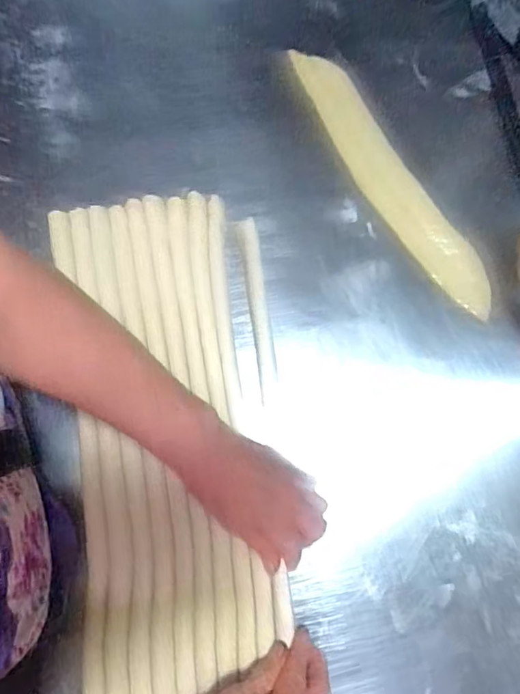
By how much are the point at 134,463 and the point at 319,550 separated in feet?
0.60

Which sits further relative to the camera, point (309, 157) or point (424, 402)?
point (309, 157)

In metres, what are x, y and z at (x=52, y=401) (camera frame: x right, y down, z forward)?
(-0.167, 0.044, 0.400)

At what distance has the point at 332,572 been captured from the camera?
1.441 ft

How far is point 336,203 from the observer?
20.72 inches

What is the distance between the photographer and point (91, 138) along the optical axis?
0.56 meters

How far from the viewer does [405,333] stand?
0.50 meters

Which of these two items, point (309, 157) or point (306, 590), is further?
point (309, 157)

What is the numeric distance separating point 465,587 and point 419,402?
0.17 m

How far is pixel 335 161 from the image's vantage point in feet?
1.75

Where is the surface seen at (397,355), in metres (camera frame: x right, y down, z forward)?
(0.137, 0.008, 0.495)

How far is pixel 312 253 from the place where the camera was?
0.51 metres

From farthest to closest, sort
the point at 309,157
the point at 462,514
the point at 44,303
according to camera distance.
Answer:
the point at 309,157
the point at 462,514
the point at 44,303

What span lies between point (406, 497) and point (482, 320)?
192 mm

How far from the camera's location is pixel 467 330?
1.638 feet

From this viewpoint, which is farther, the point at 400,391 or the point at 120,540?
the point at 400,391

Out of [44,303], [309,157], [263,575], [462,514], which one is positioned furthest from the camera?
[309,157]

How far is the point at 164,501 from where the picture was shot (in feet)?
1.39

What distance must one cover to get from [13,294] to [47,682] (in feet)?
1.10

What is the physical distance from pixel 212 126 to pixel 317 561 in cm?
46.8

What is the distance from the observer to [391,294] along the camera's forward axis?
50.4 centimetres

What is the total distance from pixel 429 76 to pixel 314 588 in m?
0.56

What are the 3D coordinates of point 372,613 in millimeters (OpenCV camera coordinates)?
(97, 229, 427)
